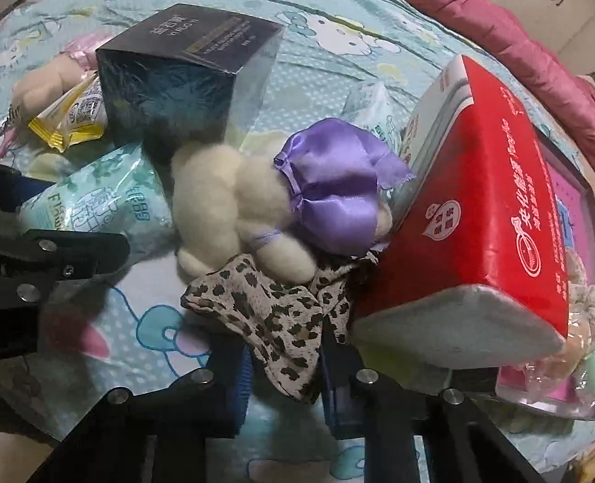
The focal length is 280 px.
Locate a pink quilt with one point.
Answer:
[477, 18]

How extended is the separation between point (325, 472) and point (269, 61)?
219mm

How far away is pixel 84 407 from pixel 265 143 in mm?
186

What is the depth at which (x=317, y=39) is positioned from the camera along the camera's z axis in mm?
216

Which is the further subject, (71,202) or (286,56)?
(286,56)

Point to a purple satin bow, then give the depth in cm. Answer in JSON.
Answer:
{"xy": [339, 191], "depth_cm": 10.7}

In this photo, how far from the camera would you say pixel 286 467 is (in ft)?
0.352

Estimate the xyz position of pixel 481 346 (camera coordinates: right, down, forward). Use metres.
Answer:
(0.073, 0.041, 0.089)

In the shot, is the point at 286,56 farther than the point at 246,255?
Yes

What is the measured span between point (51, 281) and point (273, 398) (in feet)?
0.334

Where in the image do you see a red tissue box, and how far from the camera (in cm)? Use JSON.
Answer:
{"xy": [486, 211], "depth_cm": 7.6}

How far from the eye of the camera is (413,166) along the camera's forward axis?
0.139 meters

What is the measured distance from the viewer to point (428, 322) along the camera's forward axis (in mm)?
88

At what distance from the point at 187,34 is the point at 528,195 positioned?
16.2 cm

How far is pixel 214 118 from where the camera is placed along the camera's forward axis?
0.111 metres

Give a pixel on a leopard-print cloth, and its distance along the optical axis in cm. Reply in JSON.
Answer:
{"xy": [275, 316], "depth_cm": 10.2}

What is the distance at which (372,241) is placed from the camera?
0.112 meters

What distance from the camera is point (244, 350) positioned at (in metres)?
0.091

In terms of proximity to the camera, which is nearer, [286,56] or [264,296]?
[264,296]

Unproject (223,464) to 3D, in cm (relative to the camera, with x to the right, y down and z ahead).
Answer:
(-3.6, 11.1, 10.4)

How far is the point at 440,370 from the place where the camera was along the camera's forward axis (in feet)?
0.448
